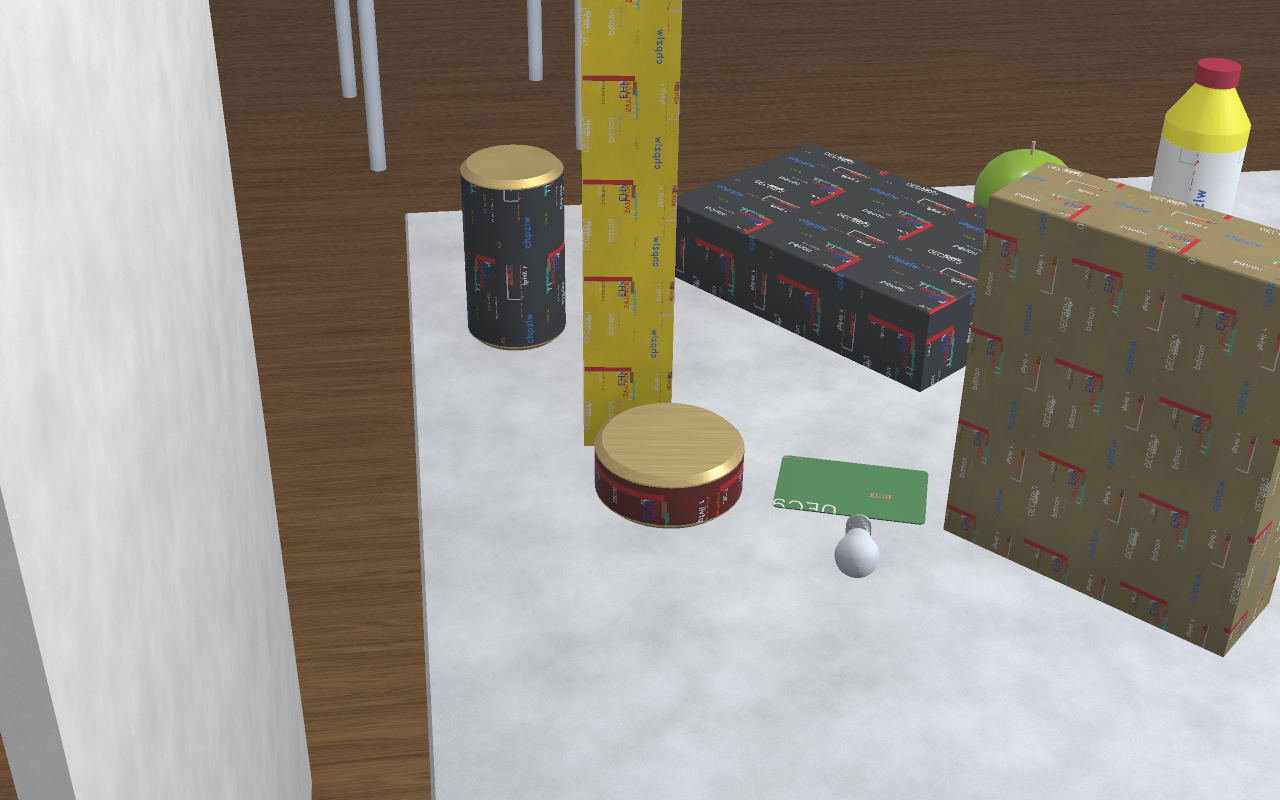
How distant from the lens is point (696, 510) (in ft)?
2.848

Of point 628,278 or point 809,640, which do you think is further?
point 628,278

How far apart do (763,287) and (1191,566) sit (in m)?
0.385

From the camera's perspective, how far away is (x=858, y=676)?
773 millimetres

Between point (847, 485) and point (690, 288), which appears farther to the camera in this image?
point (690, 288)

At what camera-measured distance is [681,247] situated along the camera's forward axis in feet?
3.681

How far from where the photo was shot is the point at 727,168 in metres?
2.845

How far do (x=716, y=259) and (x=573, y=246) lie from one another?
133 millimetres

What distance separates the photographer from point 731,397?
998mm

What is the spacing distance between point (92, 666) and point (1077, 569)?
0.490m

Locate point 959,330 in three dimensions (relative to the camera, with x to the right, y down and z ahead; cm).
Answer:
(20.5, -4.5, 100.9)

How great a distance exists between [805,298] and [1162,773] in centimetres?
42.7

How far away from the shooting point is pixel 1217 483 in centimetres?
75.1

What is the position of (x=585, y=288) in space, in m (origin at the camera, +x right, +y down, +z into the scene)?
(-0.031, -0.063, 0.891)

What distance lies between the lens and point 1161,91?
3212mm

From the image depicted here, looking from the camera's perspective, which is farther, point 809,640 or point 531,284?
point 531,284

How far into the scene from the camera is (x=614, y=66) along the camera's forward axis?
823 millimetres
